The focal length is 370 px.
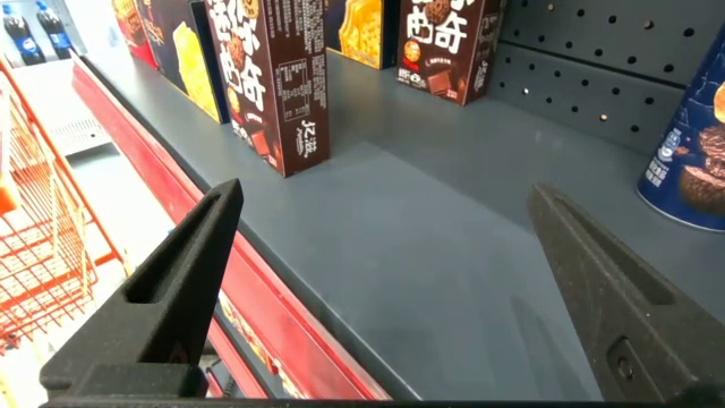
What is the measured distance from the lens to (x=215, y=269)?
10.0cm

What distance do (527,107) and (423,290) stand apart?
10.92 inches

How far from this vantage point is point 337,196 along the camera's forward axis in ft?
0.912

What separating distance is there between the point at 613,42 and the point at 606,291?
334 millimetres

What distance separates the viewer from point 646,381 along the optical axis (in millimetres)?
73

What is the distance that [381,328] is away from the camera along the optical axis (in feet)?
0.649

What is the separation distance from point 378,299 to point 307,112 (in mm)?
149

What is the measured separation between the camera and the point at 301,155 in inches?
11.60

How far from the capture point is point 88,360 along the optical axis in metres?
0.064

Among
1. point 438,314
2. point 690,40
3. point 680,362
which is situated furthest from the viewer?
point 690,40

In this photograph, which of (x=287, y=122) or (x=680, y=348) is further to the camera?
(x=287, y=122)

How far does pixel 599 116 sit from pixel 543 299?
234 mm

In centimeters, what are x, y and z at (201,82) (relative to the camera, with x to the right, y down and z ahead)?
(-15.0, -11.4, 34.2)

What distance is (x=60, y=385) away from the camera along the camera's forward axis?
6.2 centimetres

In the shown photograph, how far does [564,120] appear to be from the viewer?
1.225 ft

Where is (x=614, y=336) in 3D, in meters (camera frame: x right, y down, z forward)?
(0.057, 0.030, 0.082)

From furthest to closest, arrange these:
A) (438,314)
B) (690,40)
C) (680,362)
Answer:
(690,40), (438,314), (680,362)

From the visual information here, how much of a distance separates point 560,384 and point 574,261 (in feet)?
0.391

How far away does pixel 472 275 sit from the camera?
226 millimetres

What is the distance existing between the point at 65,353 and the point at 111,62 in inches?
20.35

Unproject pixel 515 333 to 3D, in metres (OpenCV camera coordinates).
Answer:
(0.084, 0.071, 0.199)

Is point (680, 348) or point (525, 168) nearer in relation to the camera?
point (680, 348)

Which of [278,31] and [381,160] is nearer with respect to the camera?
[278,31]
